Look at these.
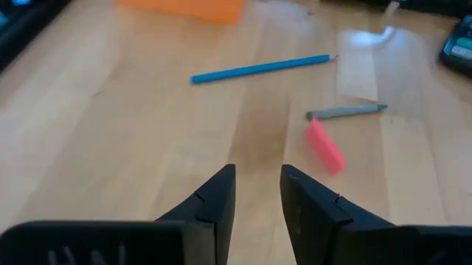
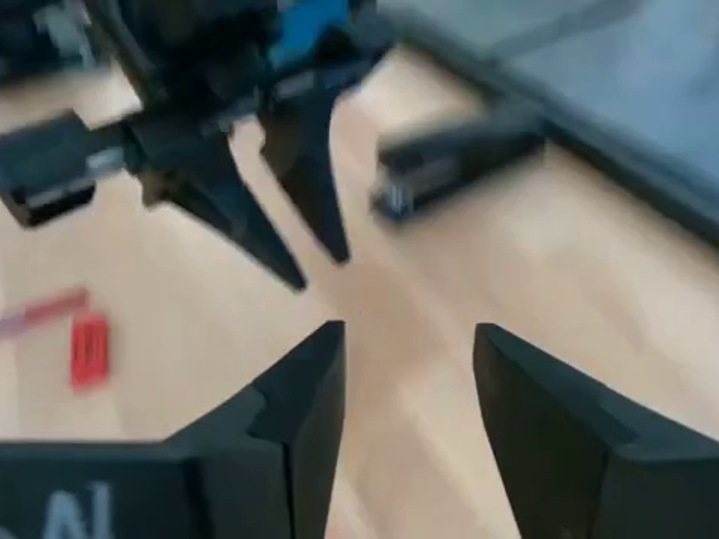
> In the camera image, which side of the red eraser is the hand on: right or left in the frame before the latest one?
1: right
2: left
2
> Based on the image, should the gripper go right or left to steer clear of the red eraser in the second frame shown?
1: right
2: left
1
